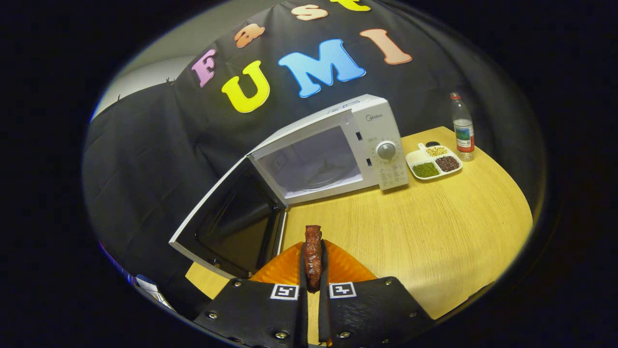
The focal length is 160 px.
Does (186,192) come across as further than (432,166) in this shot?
Yes

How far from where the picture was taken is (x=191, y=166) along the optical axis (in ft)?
2.791

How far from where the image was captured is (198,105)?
2.479ft

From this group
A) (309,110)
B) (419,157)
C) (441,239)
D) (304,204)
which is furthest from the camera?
(309,110)

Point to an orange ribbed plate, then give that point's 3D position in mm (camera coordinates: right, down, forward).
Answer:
(344, 268), at (21, 66, 88)

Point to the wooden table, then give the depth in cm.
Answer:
(435, 227), 22.1 cm

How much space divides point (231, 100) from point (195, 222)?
858 mm

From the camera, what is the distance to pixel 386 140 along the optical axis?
11.16 inches

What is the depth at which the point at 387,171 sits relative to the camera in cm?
33.4

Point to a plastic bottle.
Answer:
(463, 128)

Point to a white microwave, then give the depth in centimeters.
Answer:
(381, 130), 27.1 centimeters

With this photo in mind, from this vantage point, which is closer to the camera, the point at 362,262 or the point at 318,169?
the point at 362,262

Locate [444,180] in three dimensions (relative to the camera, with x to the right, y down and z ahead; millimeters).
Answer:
(319, -1, 289)

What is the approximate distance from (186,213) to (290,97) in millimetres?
1007

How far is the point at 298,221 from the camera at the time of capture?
1.477ft

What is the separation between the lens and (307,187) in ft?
1.640

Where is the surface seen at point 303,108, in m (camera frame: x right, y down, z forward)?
(-0.047, -0.389, 0.681)

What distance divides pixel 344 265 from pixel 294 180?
460 millimetres

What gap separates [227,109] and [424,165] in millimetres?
1006

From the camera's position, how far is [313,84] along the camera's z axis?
1.970 ft

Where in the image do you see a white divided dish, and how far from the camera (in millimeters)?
(434,162), 345 millimeters

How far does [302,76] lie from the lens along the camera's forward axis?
58.3 cm
